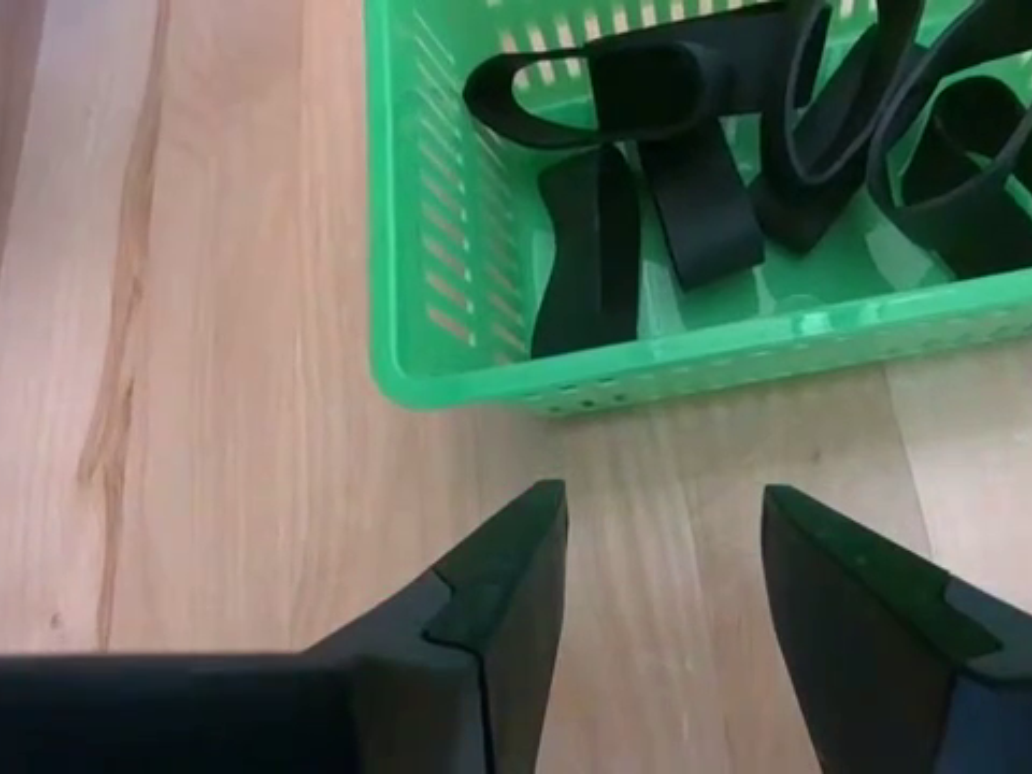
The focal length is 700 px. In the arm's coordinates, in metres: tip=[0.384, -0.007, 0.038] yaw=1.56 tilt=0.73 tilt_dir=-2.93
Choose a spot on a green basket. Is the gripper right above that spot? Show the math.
Green basket: at (777, 342)
Going straight down, the gripper lands at: (694, 545)
Offset right in the image ≈ 0.017 m
Offset up in the image ≈ 0.021 m
Image right, in the arm's axes = (cos(yaw), sin(yaw)) = (cos(1.56), sin(1.56)) = (0.011, 1.000)
Image up, in the arm's axes = (-sin(yaw), cos(yaw)) = (-1.000, 0.011)
Move = offset right × image right + offset up × image up = 0.017 × (0.011, 1.000) + 0.021 × (-1.000, 0.011) = (-0.021, 0.017) m
Goal = tip + move = (0.384, -0.007) + (-0.021, 0.017) = (0.363, 0.010) m
Distance to move = √((-0.021)² + 0.017²) = 0.027 m
Lined up (within 0.02 m)? 0.027 ≥ 0.02, so no
